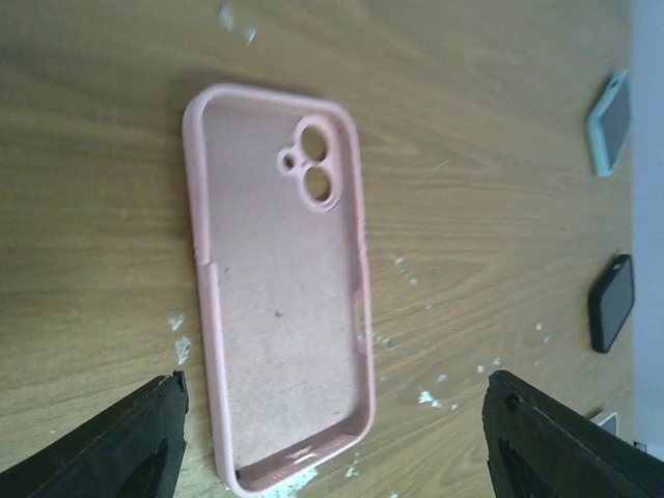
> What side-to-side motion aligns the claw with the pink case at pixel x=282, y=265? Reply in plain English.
Compared with the fingertips, the pink case at pixel x=282, y=265 sits off to the side by 2.0 cm left.
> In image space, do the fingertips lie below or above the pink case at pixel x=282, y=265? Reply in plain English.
In the picture, the fingertips are below the pink case at pixel x=282, y=265.
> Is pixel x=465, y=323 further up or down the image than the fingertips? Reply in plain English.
In the image, pixel x=465, y=323 appears further up.
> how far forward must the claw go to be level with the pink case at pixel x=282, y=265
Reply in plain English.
The fingertips would come level with the pink case at pixel x=282, y=265 after a forward move of 7.8 cm.
